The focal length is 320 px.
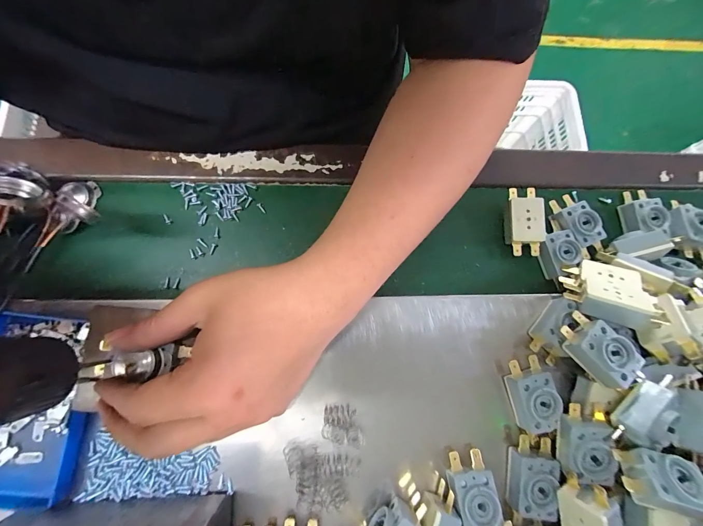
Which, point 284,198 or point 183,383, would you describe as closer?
point 183,383

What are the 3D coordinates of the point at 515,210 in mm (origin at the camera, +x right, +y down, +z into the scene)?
(134, -43, 263)

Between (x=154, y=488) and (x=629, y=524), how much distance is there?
29.7 centimetres

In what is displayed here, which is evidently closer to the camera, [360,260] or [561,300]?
[360,260]

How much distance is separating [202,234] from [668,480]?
0.343 metres

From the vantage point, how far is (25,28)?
0.610ft

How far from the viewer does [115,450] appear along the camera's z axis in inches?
8.32

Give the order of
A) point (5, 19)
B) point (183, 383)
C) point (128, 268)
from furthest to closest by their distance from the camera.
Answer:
point (128, 268) > point (5, 19) > point (183, 383)

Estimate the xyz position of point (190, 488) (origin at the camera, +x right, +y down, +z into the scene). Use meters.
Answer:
(-0.107, 0.149, 0.211)

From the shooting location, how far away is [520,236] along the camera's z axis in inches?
10.29

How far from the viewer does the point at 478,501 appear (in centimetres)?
20.2

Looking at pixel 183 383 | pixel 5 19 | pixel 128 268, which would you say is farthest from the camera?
pixel 128 268

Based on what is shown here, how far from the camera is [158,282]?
0.255 m

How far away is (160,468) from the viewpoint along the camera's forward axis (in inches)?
8.28

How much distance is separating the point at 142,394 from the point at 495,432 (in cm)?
23.1

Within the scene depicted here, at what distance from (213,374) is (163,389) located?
27 mm

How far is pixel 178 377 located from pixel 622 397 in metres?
0.268

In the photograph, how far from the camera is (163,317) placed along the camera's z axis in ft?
0.605

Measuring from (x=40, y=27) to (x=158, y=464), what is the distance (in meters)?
0.278

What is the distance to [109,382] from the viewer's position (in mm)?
175

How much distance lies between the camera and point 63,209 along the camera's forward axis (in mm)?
247

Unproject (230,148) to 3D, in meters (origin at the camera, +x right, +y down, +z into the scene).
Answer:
(-0.103, -0.098, 0.274)

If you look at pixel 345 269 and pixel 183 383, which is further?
pixel 345 269
